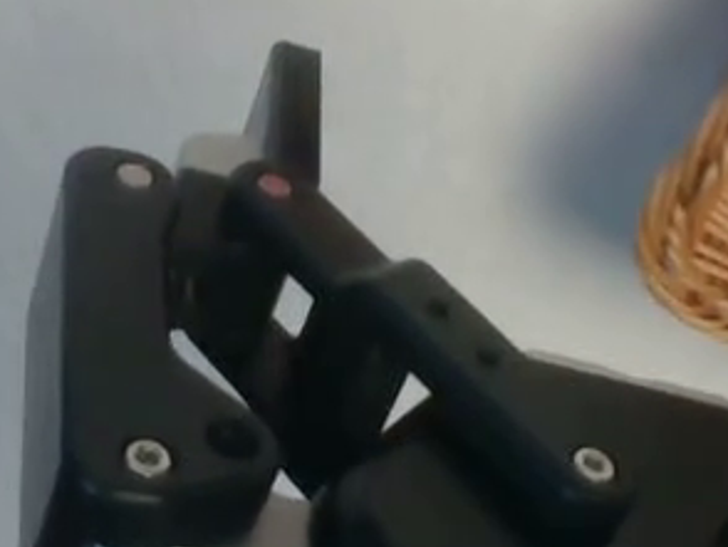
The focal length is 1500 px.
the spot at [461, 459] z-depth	14.9 centimeters
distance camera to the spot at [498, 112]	43.9 centimeters
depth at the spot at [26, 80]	42.8 centimeters
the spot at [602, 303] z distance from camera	48.3 centimeters
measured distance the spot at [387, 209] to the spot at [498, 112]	4.6 centimeters
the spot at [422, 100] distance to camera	43.6 centimeters
